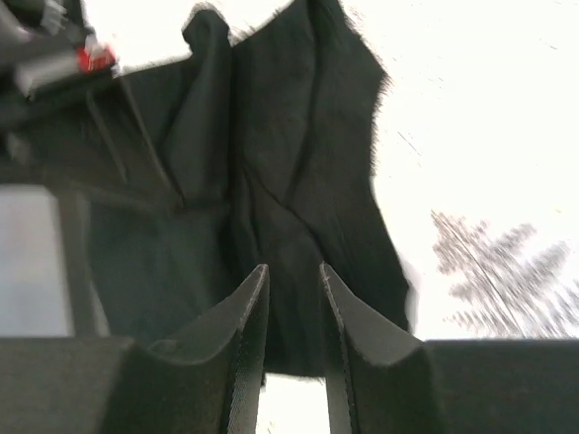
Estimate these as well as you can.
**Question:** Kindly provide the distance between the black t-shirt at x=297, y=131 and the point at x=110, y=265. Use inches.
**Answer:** About 7.3 inches

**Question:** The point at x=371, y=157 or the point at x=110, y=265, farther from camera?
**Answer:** The point at x=110, y=265

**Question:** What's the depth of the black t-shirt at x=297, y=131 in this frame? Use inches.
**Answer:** About 10.1 inches

